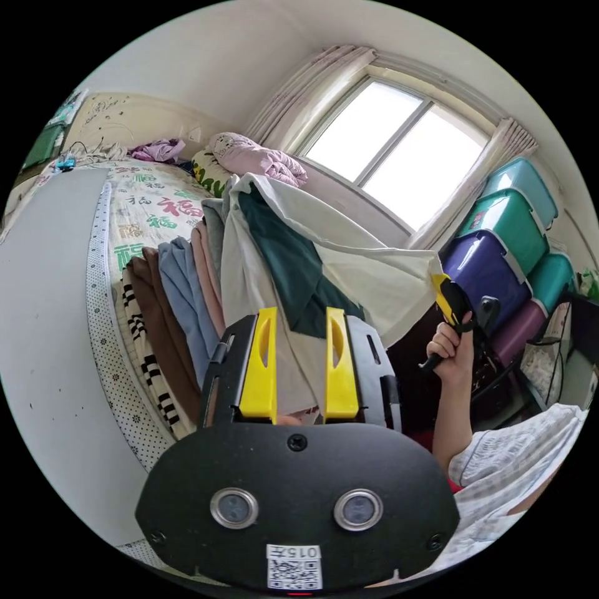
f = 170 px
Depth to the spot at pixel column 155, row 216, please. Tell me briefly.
The depth is 51.7 centimetres.
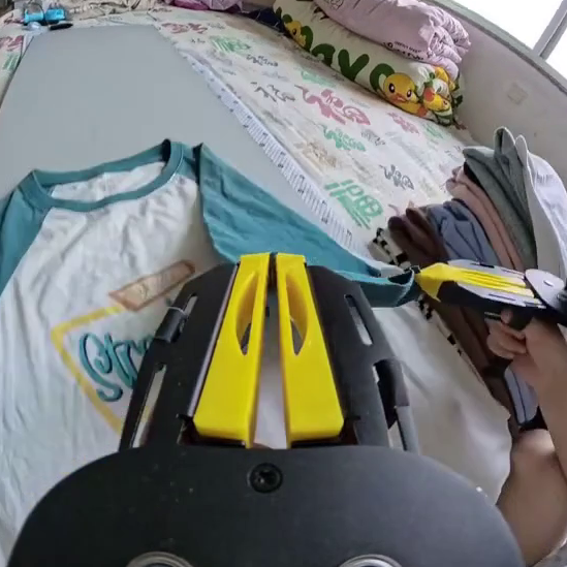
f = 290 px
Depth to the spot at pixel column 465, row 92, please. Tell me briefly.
The depth is 138.9 centimetres.
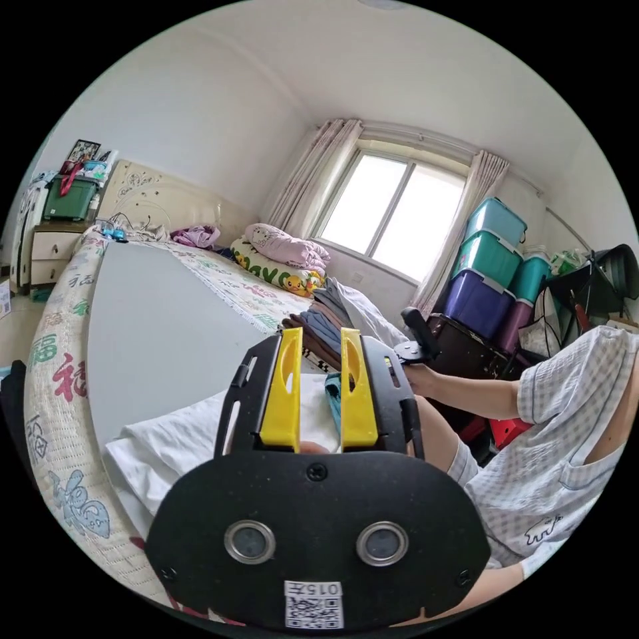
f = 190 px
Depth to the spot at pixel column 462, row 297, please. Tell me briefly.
The depth is 124.0 centimetres.
